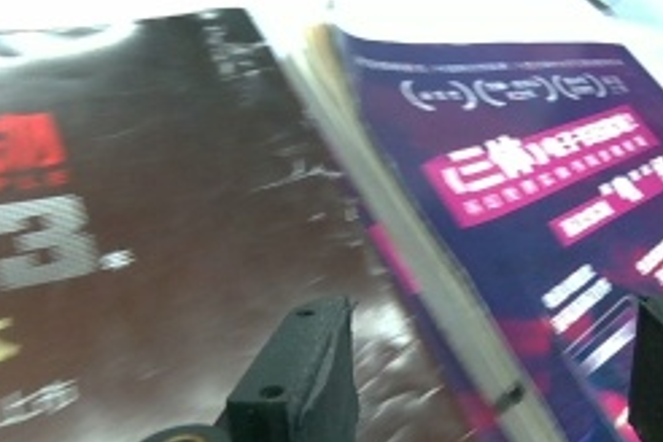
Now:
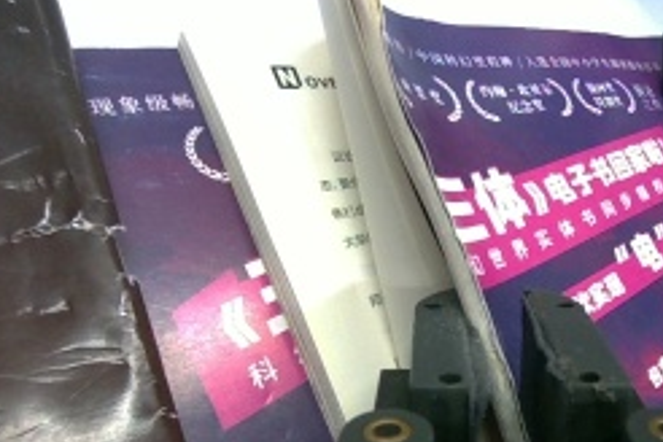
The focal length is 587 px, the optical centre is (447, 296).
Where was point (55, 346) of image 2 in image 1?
[314, 241]
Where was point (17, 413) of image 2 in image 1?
[303, 276]
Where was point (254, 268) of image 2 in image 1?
hidden
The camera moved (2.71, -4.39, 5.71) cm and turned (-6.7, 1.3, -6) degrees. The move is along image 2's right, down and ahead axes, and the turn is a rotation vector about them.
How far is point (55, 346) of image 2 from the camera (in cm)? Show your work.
In image 1: (314, 241)
Lens distortion: small
Corrected for the turn = (314, 241) rotated by (6.7, -1.3, 6) degrees = (307, 156)
Shift in x = 307 - 55 = 252 px
Pixels from centre = 307 - 447 = -140 px
Depth = (focal length · move right - pixels from centre · move ahead) / shift = (587 · 2.71 - (-140) · 5.71) / 252 = (1590.77 - (-799.4)) / 252 = 2390.17 / 252 = 9.5 cm
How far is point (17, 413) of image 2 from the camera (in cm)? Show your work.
In image 1: (303, 276)
Lens distortion: small
Corrected for the turn = (303, 276) rotated by (6.7, -1.3, 6) degrees = (293, 190)
Shift in x = 293 - 17 = 276 px
Pixels from centre = 293 - 447 = -154 px
Depth = (focal length · move right - pixels from centre · move ahead) / shift = (587 · 2.71 - (-154) · 5.71) / 276 = (1590.77 - (-879.34)) / 276 = 2470.11 / 276 = 8.9 cm
